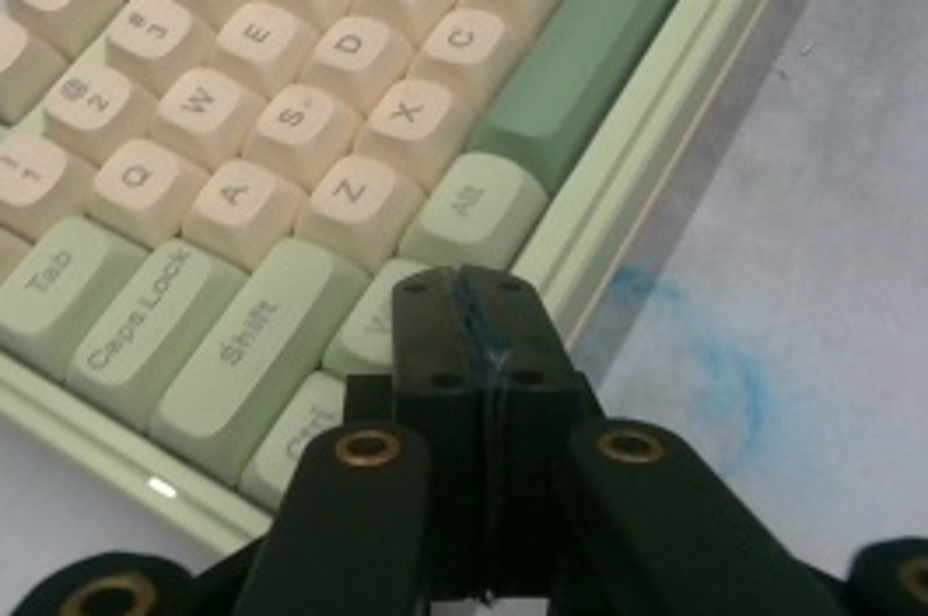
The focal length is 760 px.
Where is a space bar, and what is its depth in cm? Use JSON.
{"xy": [558, 92], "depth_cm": 13.2}
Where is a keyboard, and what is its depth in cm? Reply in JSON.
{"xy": [201, 141], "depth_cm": 13.9}
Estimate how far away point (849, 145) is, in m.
0.151
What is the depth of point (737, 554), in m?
0.063
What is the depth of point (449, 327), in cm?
9.6
